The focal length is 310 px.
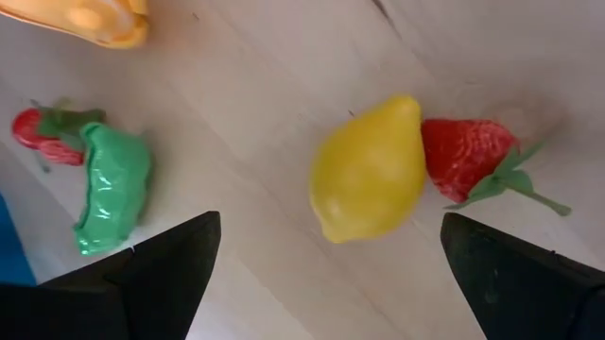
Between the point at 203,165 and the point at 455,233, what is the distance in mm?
123

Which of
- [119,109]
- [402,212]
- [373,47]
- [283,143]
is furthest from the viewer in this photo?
[119,109]

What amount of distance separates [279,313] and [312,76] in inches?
5.01

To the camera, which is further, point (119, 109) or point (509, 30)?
point (119, 109)

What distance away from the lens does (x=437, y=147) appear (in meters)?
0.100

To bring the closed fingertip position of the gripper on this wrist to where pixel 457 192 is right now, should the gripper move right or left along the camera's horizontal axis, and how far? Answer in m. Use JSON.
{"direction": "right", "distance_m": 0.039}

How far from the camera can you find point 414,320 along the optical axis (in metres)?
0.145

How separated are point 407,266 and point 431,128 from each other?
6.7 centimetres

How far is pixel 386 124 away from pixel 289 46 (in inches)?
2.40

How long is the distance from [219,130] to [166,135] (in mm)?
34

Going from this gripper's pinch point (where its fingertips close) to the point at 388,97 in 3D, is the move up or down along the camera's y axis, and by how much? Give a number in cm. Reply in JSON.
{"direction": "up", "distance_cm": 5.0}

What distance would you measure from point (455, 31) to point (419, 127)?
0.042 m

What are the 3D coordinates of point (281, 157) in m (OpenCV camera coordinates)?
(-0.011, -0.008, 0.146)

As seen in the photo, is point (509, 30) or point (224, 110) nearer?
point (509, 30)

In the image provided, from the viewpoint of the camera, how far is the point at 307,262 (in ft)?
0.512

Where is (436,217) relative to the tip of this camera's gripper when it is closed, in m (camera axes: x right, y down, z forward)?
(0.045, 0.000, 0.020)

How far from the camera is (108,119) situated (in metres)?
0.176

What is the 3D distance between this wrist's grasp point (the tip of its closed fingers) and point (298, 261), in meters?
0.057

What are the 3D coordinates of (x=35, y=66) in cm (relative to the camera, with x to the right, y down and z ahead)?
(-16.5, -6.5, 18.6)

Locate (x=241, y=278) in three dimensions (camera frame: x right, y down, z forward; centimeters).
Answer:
(-3.6, 6.0, 17.3)

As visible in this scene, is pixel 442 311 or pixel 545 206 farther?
pixel 442 311

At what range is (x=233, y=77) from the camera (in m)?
0.143

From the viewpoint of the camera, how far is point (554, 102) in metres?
0.106

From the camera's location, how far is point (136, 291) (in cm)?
6.2

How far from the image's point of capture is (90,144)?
0.473 feet

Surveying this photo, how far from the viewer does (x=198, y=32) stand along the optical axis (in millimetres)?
143

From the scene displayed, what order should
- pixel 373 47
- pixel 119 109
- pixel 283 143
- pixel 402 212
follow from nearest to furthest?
pixel 402 212, pixel 373 47, pixel 283 143, pixel 119 109
